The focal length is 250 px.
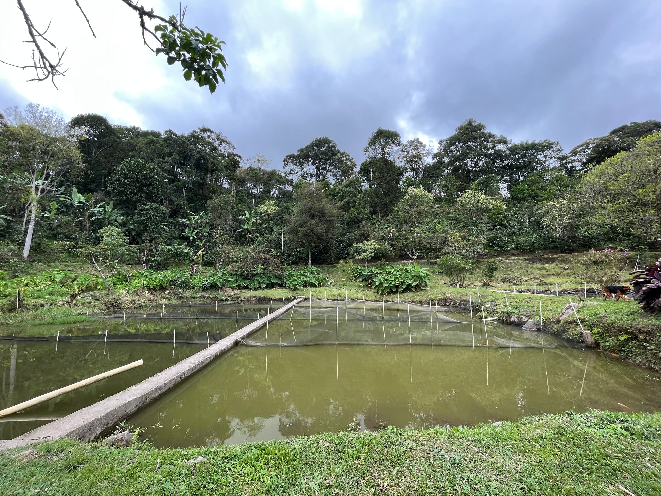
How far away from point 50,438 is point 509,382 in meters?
5.08

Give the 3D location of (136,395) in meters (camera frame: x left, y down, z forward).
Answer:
(2.23, 1.69, 2.84)

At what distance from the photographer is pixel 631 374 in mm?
3562

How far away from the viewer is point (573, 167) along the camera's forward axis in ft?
75.3

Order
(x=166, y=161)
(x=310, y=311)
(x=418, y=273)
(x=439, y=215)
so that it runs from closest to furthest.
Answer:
1. (x=310, y=311)
2. (x=418, y=273)
3. (x=439, y=215)
4. (x=166, y=161)

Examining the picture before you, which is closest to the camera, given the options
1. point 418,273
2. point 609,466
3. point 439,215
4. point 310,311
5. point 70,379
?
point 609,466

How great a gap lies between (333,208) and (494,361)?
14.0 m

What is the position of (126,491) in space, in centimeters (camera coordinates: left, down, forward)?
(123, 147, 149)

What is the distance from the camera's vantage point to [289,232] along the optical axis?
1733 cm

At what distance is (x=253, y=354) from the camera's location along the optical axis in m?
4.70

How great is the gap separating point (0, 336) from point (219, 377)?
600cm

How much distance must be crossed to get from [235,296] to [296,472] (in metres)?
10.6

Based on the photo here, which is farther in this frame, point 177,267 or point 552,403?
point 177,267

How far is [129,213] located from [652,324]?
84.6 feet

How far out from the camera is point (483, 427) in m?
2.29

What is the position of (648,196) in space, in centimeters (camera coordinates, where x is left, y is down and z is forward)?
(-1165, -190, 907)

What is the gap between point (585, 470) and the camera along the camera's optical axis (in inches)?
63.9

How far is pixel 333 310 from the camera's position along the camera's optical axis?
802 centimetres

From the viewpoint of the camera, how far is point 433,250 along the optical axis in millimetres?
16156

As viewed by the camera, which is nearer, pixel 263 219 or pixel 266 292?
pixel 266 292

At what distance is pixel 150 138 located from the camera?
25.4 metres

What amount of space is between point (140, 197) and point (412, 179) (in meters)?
23.6

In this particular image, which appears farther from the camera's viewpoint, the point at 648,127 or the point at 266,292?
the point at 648,127
